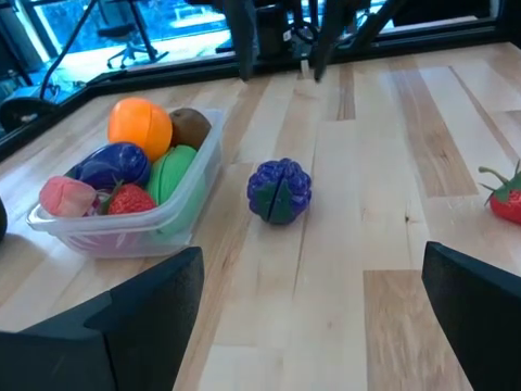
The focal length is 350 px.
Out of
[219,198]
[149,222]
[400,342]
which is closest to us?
[400,342]

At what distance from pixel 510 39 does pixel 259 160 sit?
0.44 meters

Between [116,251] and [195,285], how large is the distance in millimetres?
201

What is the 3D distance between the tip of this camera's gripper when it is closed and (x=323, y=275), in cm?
12.9

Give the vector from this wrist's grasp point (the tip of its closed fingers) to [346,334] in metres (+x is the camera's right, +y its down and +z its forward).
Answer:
(0.032, 0.057, 0.084)

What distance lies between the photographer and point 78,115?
0.62 metres

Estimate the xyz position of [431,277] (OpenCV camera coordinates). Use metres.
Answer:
(0.049, 0.024, 0.098)

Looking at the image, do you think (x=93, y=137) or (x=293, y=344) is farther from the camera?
(x=93, y=137)

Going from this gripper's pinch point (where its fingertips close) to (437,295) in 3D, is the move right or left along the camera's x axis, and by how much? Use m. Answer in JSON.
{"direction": "right", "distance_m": 0.033}

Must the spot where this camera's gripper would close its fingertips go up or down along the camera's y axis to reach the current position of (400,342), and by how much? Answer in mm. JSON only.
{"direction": "down", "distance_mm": 58}

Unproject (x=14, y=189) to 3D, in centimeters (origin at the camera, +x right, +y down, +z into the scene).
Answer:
(-29.5, -0.7, 43.4)

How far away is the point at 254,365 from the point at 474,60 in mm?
506

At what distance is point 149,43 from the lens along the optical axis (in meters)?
4.24

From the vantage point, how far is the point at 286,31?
22.71 inches

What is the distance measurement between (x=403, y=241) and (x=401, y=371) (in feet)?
0.30

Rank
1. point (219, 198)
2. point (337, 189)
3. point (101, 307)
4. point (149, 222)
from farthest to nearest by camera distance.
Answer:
point (219, 198) → point (337, 189) → point (149, 222) → point (101, 307)

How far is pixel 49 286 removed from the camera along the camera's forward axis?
0.28 meters

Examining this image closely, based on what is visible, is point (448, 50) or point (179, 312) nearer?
point (179, 312)

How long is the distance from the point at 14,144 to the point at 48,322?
1.923 feet

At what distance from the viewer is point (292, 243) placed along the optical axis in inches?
10.26

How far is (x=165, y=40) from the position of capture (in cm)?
424.9

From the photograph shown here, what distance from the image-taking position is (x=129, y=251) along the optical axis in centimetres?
27.5

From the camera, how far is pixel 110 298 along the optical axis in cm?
7.3

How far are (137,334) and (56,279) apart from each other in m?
0.26

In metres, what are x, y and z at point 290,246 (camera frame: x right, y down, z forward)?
(0.022, 0.037, 0.259)

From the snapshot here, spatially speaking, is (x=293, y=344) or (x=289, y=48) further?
(x=289, y=48)

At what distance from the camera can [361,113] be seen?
1.358ft
